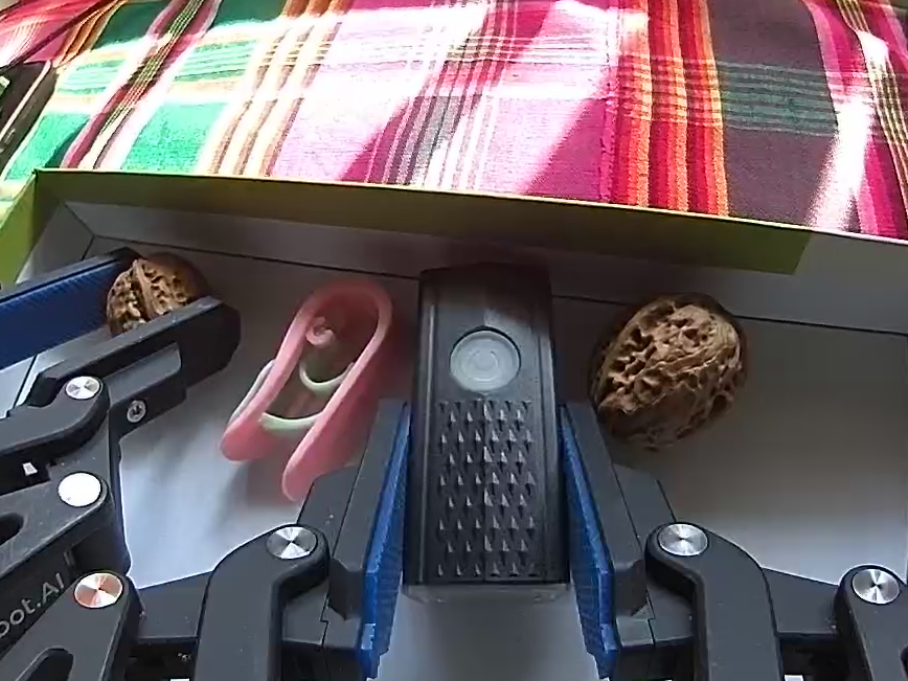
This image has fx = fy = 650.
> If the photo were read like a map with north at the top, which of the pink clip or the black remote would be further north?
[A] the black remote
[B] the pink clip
[B]
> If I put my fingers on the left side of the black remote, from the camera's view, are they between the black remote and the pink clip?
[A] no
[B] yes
[B]
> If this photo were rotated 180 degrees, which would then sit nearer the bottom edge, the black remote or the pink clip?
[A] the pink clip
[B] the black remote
[A]
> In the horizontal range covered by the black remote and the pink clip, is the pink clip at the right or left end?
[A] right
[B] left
[B]
